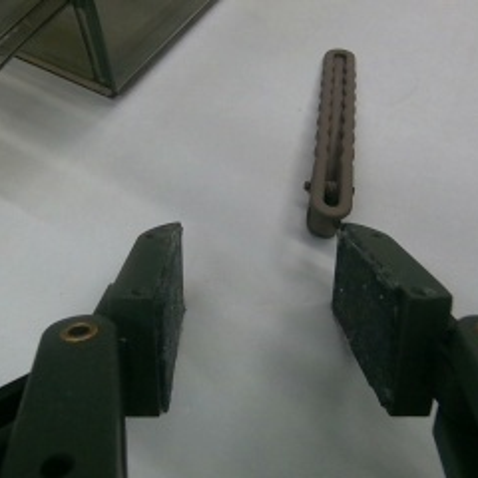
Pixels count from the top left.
How far away does the strip sit from the point where this was shot? (in m)
About 0.125 meters from the camera.
width of the strip? (in m)
I'd say 0.011 meters.
